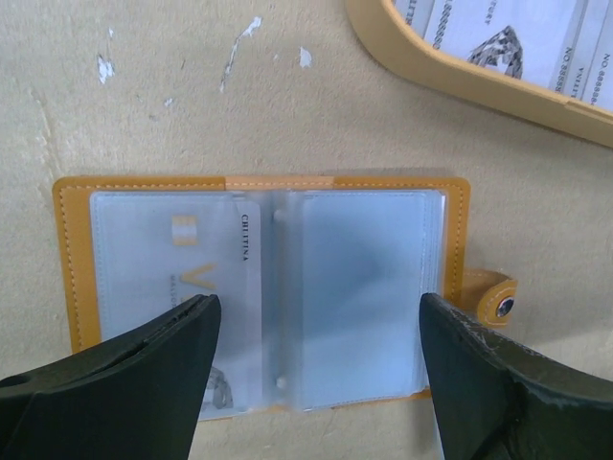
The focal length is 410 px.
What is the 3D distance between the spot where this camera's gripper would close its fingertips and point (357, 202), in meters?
0.04

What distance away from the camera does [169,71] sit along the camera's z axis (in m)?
0.15

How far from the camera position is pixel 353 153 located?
0.552 ft

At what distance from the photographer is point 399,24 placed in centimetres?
11.8

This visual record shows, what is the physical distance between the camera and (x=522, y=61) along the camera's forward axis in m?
0.15

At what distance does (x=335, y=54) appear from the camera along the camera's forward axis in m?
0.16

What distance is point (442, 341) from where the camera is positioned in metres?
0.11

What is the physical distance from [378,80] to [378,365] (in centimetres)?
11.8

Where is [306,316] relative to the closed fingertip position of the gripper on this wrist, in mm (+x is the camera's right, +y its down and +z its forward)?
(-4, 8, 17)

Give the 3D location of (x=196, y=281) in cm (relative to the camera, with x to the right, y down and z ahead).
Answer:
(-4.0, 1.9, 15.6)

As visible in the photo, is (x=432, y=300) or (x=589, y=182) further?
(x=589, y=182)

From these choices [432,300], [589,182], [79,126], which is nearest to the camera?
[432,300]

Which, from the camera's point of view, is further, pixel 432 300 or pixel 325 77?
pixel 325 77

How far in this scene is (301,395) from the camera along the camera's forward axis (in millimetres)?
172

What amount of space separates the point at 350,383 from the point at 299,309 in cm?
4.1

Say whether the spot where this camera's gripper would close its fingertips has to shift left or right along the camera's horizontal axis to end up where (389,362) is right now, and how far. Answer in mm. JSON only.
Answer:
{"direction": "right", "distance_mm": 31}

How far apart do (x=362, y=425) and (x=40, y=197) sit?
0.544ft

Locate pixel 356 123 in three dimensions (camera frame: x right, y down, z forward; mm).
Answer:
(21, -43, 166)

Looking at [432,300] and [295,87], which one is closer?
[432,300]

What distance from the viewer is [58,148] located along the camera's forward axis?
0.15 meters

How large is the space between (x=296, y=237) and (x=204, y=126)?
5.4cm

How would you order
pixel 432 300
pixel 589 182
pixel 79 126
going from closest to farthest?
1. pixel 432 300
2. pixel 79 126
3. pixel 589 182

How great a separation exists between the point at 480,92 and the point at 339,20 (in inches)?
2.37

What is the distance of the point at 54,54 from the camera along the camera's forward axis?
0.15m

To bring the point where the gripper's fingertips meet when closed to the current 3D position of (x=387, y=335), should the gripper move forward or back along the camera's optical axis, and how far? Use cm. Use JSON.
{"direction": "forward", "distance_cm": 2.2}

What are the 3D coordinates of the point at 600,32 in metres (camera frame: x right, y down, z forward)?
(0.123, -0.083, 0.162)

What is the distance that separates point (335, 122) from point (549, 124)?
0.09 metres
